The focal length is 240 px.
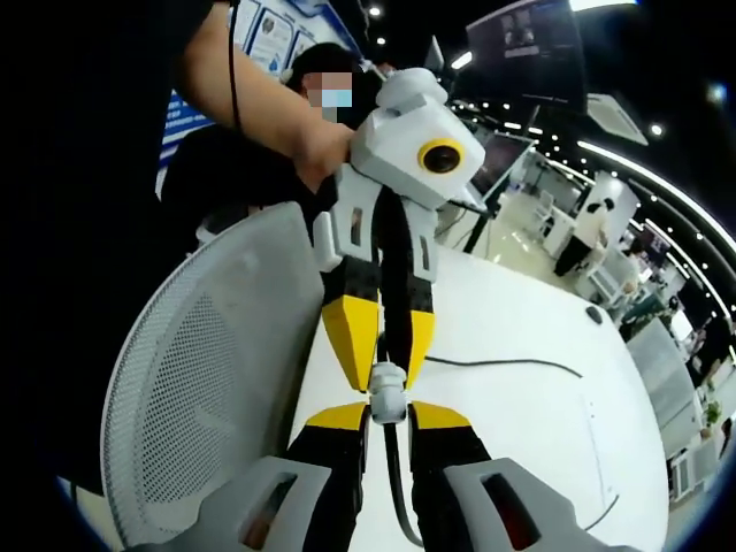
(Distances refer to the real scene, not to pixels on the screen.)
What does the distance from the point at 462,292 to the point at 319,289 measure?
31.5cm

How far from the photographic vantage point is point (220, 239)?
214mm

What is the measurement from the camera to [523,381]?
37.5 centimetres

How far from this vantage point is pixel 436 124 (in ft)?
0.340

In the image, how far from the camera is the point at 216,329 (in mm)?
199

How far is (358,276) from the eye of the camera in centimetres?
12.7

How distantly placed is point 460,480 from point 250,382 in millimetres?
250

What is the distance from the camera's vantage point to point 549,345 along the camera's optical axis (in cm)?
47.5

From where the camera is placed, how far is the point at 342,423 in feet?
0.267

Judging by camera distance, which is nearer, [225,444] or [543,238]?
[225,444]

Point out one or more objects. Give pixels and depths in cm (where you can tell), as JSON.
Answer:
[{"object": "gland", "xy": [388, 395], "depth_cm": 11.3}, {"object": "cable", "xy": [397, 484]}]

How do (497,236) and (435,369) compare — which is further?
(497,236)

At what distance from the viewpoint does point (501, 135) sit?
0.625 metres

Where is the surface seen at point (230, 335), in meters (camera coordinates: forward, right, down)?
(0.215, -0.153, 0.050)

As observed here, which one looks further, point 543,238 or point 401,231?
point 543,238

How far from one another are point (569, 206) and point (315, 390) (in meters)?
6.036

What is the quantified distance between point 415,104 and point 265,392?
305mm

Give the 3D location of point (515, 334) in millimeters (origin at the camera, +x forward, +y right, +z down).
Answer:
(470, 301, 105)
